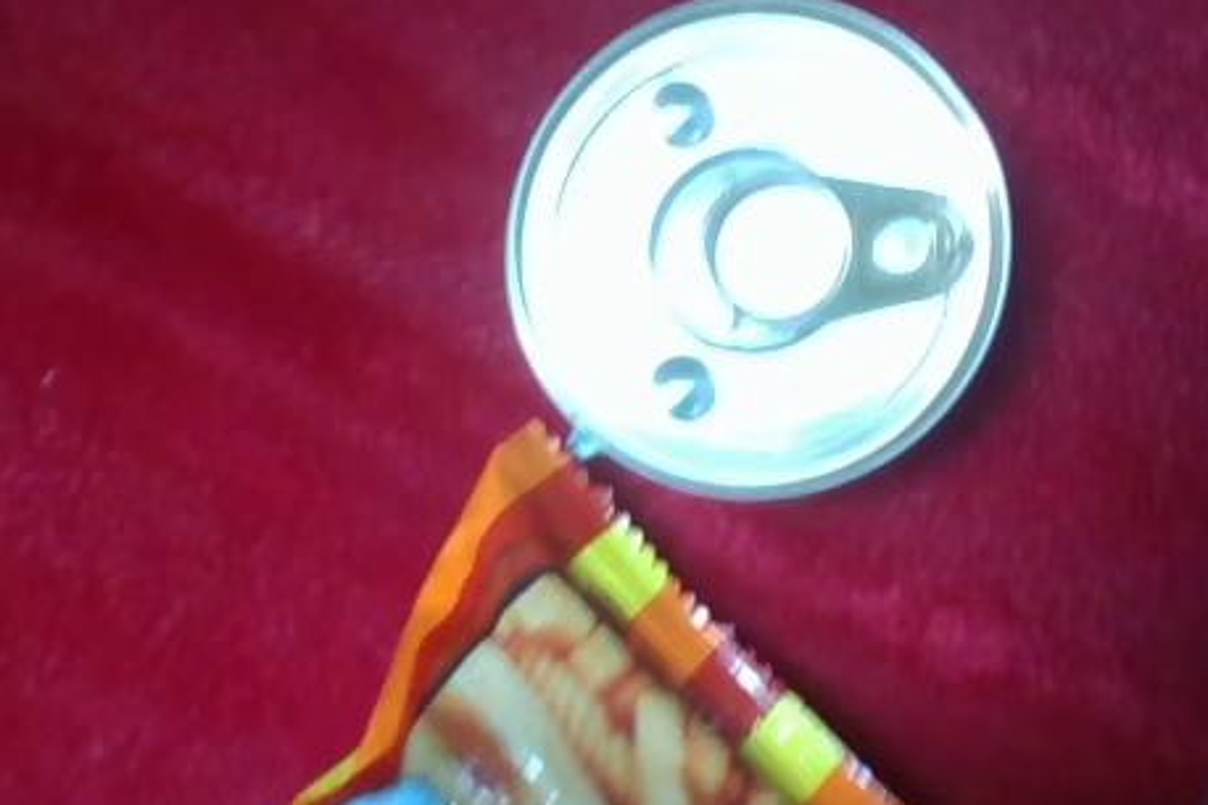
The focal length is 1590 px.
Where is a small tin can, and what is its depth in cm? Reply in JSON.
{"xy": [763, 223], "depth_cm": 21.5}
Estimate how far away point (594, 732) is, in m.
0.203
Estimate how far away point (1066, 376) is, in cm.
24.3
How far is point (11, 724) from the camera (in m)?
0.247
